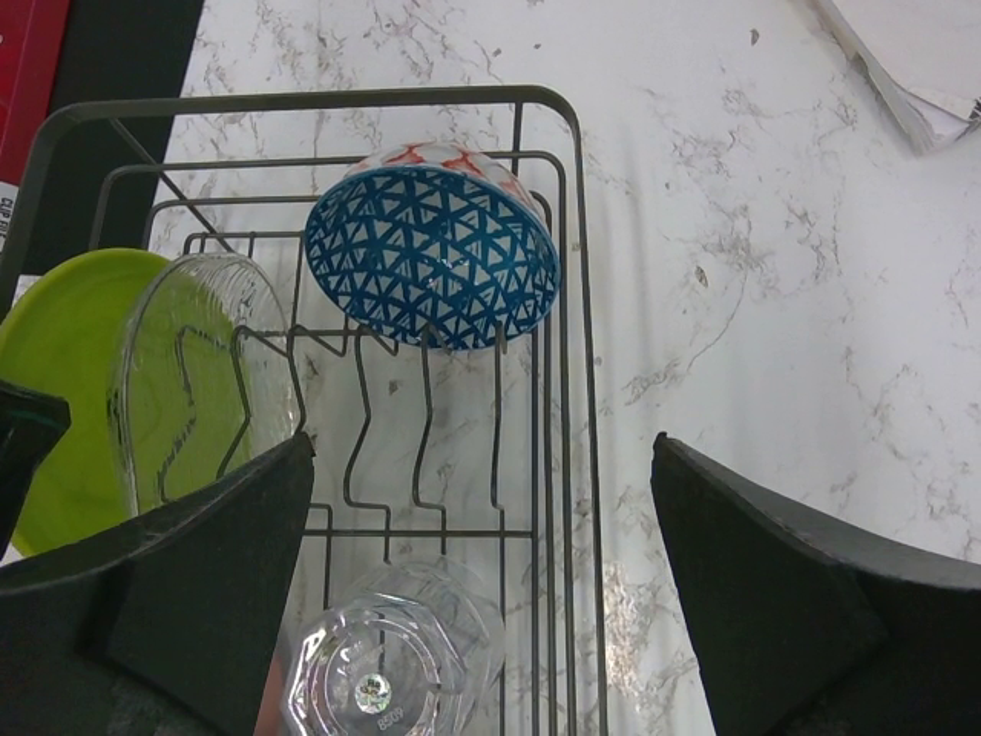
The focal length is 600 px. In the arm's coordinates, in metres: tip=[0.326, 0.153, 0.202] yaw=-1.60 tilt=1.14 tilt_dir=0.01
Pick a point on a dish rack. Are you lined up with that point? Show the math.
Dish rack: pixel (457, 456)
Spot straight below the gripper: (514, 499)
Offset right in the picture ≈ -0.032 m
Offset up in the picture ≈ 0.025 m
Picture right, in the arm's axes = (cos(yaw), sin(yaw)) = (cos(-1.60), sin(-1.60)) = (-0.029, -1.000)
Picture up, in the arm's axes = (-sin(yaw), cos(yaw)) = (1.000, -0.029)
Move = offset right × picture right + offset up × picture up = -0.032 × (-0.029, -1.000) + 0.025 × (1.000, -0.029) = (0.026, 0.031) m
Target = tip + move = (0.326, 0.153) + (0.026, 0.031) = (0.352, 0.184) m
Length of the move = √(0.026² + 0.031²) = 0.040 m
Lined up (within 0.02 m)? 0.040 ≥ 0.02, so no
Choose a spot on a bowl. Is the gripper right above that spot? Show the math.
Bowl: pixel (431, 238)
Spot straight below the gripper: (514, 499)
Offset right in the picture ≈ -0.028 m
Offset up in the picture ≈ 0.099 m
Picture right, in the arm's axes = (cos(yaw), sin(yaw)) = (cos(-1.60), sin(-1.60)) = (-0.029, -1.000)
Picture up, in the arm's axes = (-sin(yaw), cos(yaw)) = (1.000, -0.029)
Move = offset right × picture right + offset up × picture up = -0.028 × (-0.029, -1.000) + 0.099 × (1.000, -0.029) = (0.100, 0.025) m
Target = tip + move = (0.326, 0.153) + (0.100, 0.025) = (0.426, 0.178) m
Length of the move = √(0.100² + 0.025²) = 0.103 m
Lined up (within 0.02 m)? 0.103 ≥ 0.02, so no
